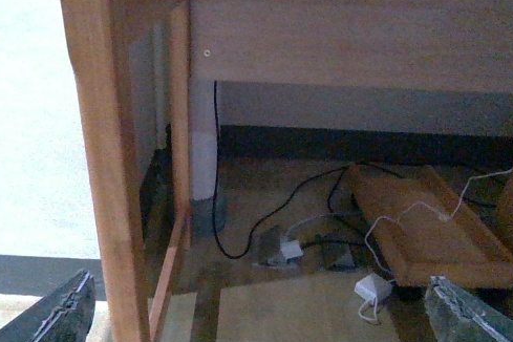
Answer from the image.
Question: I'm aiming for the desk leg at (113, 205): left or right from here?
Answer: Left

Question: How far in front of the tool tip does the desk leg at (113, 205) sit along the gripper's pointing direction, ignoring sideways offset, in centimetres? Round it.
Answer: About 27 centimetres

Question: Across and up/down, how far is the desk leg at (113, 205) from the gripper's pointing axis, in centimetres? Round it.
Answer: 11 centimetres left, 14 centimetres down

